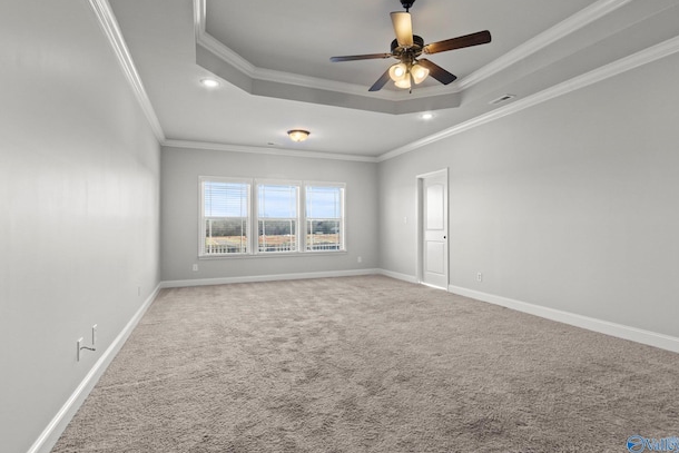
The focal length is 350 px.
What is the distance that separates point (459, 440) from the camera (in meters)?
1.81

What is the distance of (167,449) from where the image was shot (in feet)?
5.67

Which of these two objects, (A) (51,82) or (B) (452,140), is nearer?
(A) (51,82)

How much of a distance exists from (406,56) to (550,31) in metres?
1.45

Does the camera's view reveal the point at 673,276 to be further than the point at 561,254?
No

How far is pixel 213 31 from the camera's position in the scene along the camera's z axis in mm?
3321

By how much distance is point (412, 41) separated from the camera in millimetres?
2952

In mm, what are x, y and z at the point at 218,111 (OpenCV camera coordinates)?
(-1664, -1581, 4763)

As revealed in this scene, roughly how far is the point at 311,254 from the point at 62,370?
220 inches

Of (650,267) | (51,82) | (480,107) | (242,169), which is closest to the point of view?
(51,82)

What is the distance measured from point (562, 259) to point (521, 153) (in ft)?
4.75

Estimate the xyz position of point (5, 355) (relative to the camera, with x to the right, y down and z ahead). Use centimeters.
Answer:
(-130, 50, 135)

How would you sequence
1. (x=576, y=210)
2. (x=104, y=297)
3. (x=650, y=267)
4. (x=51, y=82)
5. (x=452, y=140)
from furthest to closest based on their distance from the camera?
1. (x=452, y=140)
2. (x=576, y=210)
3. (x=650, y=267)
4. (x=104, y=297)
5. (x=51, y=82)

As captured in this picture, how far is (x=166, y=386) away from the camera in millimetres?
2408

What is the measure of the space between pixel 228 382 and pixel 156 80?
3204 millimetres

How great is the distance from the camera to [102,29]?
8.31 ft

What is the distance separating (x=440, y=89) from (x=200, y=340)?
4.19 meters

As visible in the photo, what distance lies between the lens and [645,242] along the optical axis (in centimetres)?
325

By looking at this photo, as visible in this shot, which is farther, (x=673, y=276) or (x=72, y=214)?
(x=673, y=276)

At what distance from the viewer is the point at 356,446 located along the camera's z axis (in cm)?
175

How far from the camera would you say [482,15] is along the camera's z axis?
3098 mm

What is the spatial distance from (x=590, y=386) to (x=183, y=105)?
16.6 ft

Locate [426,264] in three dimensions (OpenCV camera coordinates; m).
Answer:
(1.62, 0.70, 6.48)
